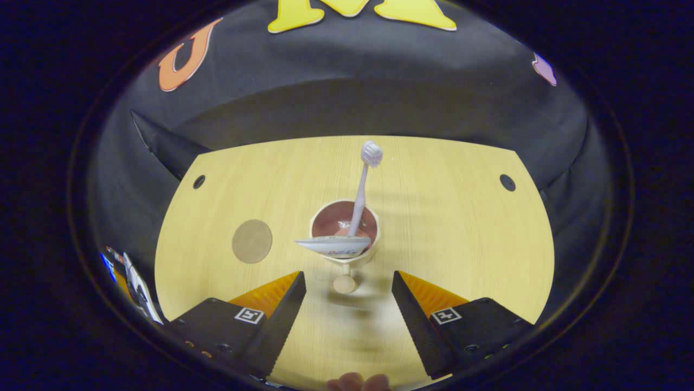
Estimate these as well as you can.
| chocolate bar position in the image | no chocolate bar in this image |
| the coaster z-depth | 27.2 cm |
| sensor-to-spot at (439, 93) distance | 25.2 cm |
